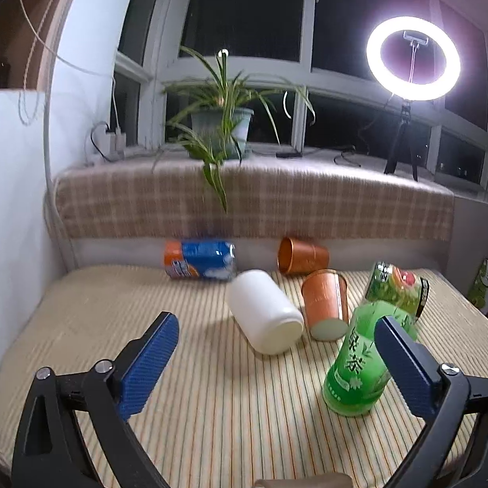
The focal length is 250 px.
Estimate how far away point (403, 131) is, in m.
0.512
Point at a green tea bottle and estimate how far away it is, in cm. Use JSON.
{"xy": [356, 381], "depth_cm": 18.9}
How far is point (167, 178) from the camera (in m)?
0.391
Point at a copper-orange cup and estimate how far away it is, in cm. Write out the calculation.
Position in the image: (323, 287)
Opposite edges: (304, 306), (347, 304)
Apparent size = sqrt((347 - 304)^2 + (306 - 304)^2) = 43 px
Physical size ≈ 5.8 cm
Distance from the camera = focal length * physical size / apparent size = 250 * 5.8 / 43 = 33.7 cm
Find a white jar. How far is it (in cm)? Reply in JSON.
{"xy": [269, 321], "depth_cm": 26.1}
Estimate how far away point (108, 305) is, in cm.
32.9
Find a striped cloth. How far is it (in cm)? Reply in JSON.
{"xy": [230, 416], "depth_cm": 20.7}
